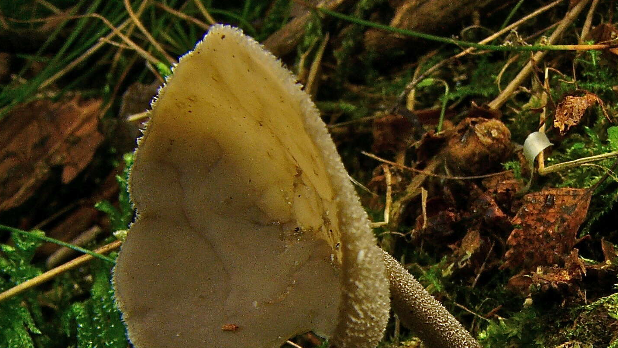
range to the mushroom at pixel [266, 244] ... 10cm
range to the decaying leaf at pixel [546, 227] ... 11cm
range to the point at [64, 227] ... 16cm
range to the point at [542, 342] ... 11cm
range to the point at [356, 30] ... 15cm
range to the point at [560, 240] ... 11cm
